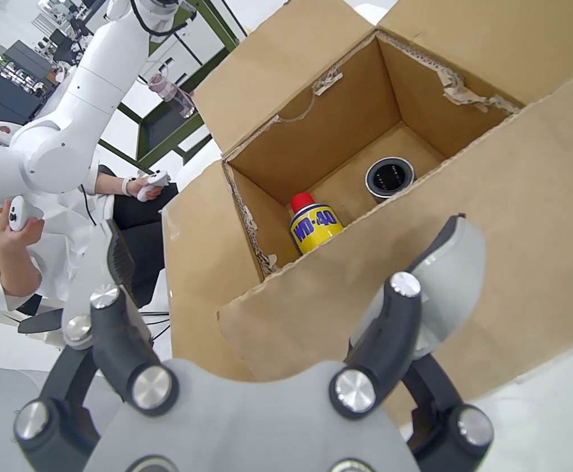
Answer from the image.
Tell me the distance from the viewpoint to the spot at pixel (316, 93). I need it in cm. A rough figure will do. Digits only.
30
Under 29 centimetres from the camera, the spot at pixel (520, 350)? Yes or no?
Yes.
the spot at pixel (23, 67) or the spot at pixel (223, 351) nearer to camera
spot at pixel (223, 351)
If I'm looking through this camera, how far away is the spot at pixel (404, 17)? I need it in cm. A rough figure will do. Digits only.
24
